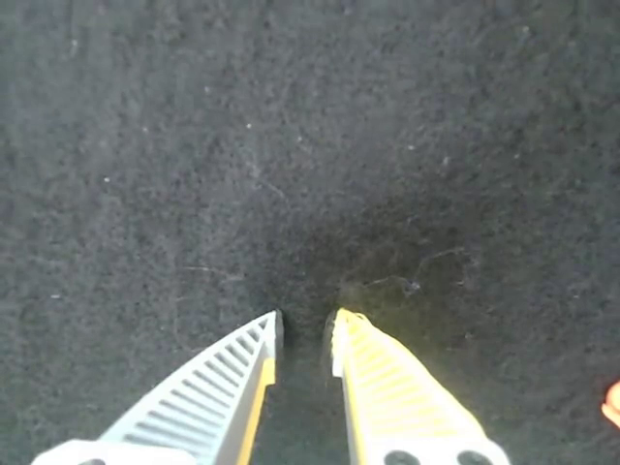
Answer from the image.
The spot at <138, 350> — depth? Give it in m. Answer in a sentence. The spot at <138, 350> lies at roughly 0.149m from the camera.
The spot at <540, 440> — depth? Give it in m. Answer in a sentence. The spot at <540, 440> lies at roughly 0.155m from the camera.
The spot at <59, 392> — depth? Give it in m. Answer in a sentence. The spot at <59, 392> lies at roughly 0.160m from the camera.
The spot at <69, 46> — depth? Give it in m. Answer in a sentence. The spot at <69, 46> lies at roughly 0.108m from the camera.
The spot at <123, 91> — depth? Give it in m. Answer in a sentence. The spot at <123, 91> lies at roughly 0.112m from the camera.
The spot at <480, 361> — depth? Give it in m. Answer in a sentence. The spot at <480, 361> lies at roughly 0.142m from the camera.
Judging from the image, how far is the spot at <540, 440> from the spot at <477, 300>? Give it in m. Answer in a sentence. The actual distance between the spot at <540, 440> and the spot at <477, 300> is close to 0.066m.
